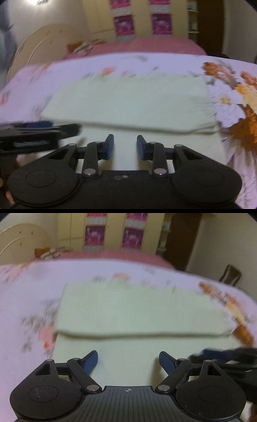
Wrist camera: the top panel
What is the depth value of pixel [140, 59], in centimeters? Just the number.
38.2

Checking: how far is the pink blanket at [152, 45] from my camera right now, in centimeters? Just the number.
131.1

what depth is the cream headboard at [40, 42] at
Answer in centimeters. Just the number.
102.6

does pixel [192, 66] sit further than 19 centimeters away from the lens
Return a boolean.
True

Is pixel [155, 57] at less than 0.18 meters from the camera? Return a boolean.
False

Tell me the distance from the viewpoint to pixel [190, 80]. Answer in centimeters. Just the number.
25.0

